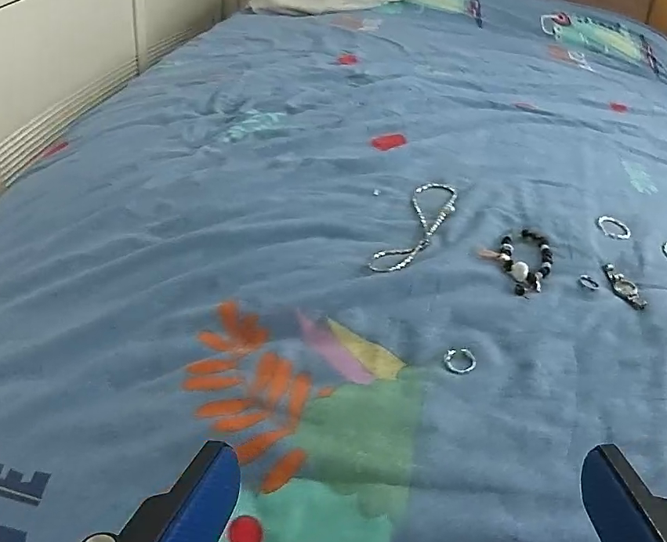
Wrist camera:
Q: Depth comparison between the surface at (425,84) and the surface at (12,208): which is farther?
A: surface at (425,84)
Q: Out of the surface at (426,68) and the surface at (234,151), which is closer in?
A: surface at (234,151)
Q: Depth to the surface at (220,350), please. Give it in millimetres. Leave out the unit.
A: 347
Q: Which one's further back, the surface at (335,13) or the surface at (574,509)?
A: surface at (335,13)
